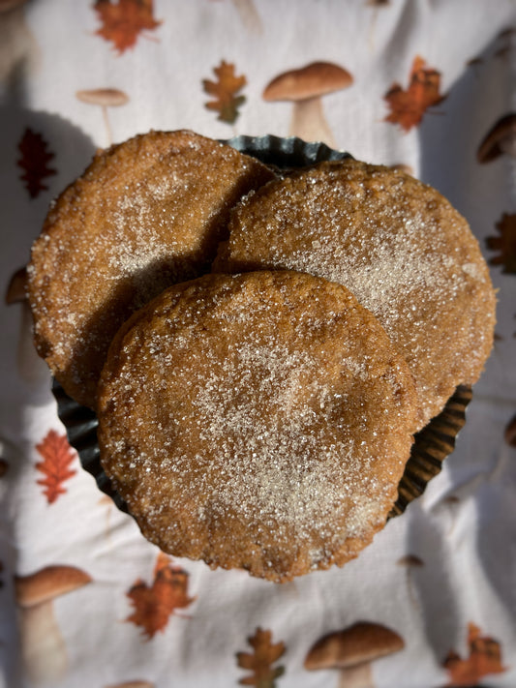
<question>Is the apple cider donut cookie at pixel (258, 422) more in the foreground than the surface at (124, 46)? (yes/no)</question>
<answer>yes</answer>
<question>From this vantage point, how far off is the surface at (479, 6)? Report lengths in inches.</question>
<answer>10.5 inches</answer>
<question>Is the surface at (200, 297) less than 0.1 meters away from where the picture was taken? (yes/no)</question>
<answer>no</answer>
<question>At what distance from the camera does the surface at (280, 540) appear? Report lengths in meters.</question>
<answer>0.205 meters</answer>
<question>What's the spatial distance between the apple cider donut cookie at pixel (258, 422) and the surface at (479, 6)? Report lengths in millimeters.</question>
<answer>173 millimeters</answer>
